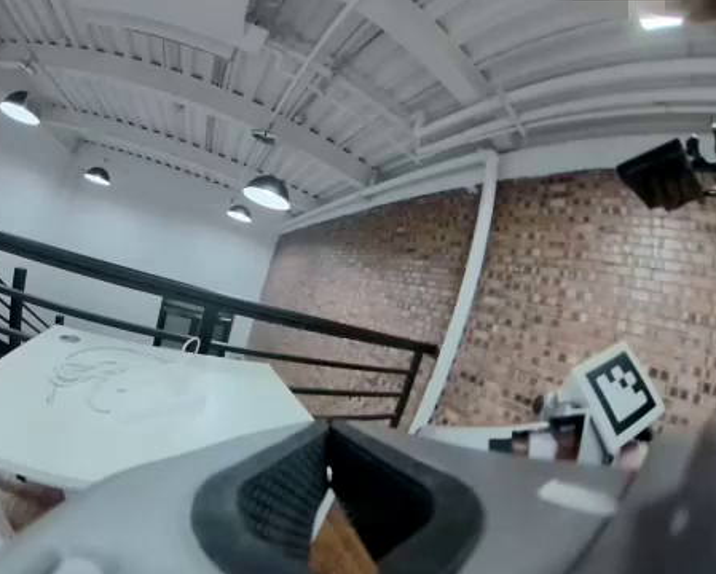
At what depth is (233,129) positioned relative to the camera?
2738mm

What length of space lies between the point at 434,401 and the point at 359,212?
98.97 inches

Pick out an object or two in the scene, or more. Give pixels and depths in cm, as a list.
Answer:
- table [166, 416]: 34.4 cm

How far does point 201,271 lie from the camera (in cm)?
451.3

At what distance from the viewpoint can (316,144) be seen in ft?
8.591

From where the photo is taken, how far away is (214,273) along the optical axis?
470.7 centimetres

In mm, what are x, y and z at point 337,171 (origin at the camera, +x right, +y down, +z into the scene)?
(-228, -1456, 2859)

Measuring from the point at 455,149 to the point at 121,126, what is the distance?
16.061 ft

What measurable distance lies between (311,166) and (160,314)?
4.000 m

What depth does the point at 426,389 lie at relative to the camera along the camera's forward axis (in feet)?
5.657

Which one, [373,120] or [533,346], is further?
[373,120]

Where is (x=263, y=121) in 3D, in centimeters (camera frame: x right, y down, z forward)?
(-95.5, -182.6, 220.1)

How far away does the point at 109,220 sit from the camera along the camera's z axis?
124.72 inches

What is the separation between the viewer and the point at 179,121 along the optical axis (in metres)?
2.546

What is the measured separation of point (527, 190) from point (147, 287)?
229.8cm

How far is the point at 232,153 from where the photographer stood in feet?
11.277

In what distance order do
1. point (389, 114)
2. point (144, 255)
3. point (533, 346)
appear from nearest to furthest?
point (533, 346) < point (389, 114) < point (144, 255)

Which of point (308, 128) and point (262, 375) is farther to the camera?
point (308, 128)
